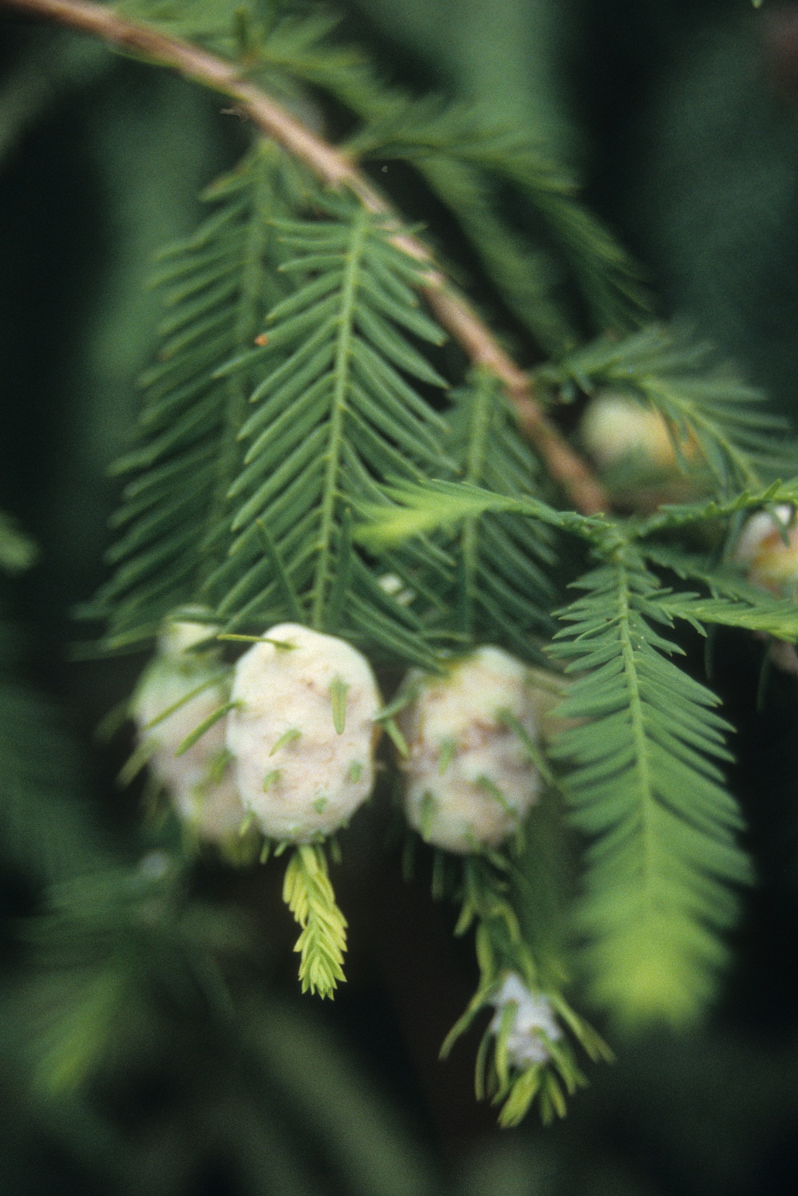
Could you tell me how far apart the cluster of galls located at [329, 743] and the surface at [473, 588] really are? No need to be exact.
Approximately 1 inch.
How far away does the round white gall located at [303, 731] sit from the point where this was shot? No need to be exact.
Approximately 4 inches.
The surface at [644, 963] further away than the cluster of galls located at [329, 743]?
No.
For this image, is the surface at [473, 588] less than 1.9 inches away from the camera?
No.
